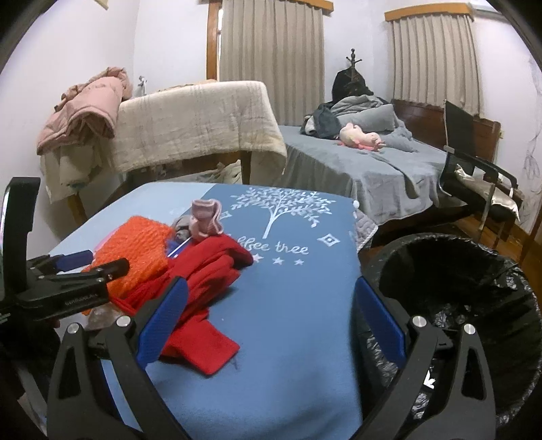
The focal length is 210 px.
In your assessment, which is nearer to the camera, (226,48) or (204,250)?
(204,250)

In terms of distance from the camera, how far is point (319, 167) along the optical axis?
39.86 inches

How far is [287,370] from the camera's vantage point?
144 mm

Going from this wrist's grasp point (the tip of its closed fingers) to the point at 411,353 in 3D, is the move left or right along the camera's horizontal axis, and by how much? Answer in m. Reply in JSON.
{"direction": "right", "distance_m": 0.047}

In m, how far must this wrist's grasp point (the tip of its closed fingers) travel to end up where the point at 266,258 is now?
0.147

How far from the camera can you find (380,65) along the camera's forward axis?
7.443 feet

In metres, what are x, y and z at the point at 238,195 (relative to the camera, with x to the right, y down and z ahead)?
(-0.072, -0.058, 0.447)

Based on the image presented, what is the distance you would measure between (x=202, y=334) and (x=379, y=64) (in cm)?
381.7

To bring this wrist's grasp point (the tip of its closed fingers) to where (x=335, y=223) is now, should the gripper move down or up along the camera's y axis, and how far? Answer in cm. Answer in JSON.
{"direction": "up", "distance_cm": 3.4}

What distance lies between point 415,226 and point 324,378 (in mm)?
1306

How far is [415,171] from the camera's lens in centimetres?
91.5

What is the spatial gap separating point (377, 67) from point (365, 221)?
3.439 m

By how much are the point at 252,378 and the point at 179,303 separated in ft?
0.326

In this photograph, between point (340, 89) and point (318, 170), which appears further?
point (340, 89)

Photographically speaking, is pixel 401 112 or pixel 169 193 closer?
pixel 169 193

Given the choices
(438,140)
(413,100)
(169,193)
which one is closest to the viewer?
(169,193)

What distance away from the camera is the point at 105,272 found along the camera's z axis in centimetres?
13.6

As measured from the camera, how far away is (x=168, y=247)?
23.9cm

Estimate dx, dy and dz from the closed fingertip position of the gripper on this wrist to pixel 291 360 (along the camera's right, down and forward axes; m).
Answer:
(0.016, 0.086, 0.024)

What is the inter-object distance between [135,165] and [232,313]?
28.80 inches

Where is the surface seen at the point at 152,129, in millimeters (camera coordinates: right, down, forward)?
(-435, -337, 608)

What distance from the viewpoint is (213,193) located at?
460 mm

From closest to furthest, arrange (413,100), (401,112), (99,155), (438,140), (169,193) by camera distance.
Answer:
(169,193) → (99,155) → (438,140) → (413,100) → (401,112)

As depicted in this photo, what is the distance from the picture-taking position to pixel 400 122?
1458 mm

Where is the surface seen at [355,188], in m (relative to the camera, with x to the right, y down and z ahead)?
(0.333, -0.136, 0.777)

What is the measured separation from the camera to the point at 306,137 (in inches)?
60.92

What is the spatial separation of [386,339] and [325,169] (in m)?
0.960
